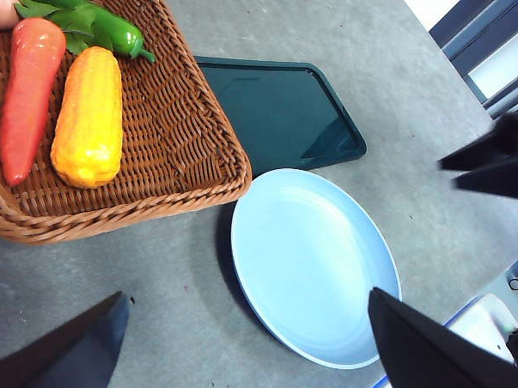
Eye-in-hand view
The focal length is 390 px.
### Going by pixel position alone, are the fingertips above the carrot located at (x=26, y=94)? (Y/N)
N.

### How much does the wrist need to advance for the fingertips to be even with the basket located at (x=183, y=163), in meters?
0.241 m.

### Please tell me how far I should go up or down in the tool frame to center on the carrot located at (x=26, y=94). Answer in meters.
Up 0.048 m.

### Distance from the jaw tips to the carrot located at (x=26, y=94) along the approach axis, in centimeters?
18.6 cm.

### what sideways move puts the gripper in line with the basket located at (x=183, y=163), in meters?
Left 0.061 m.

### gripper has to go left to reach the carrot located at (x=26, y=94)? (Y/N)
Y.

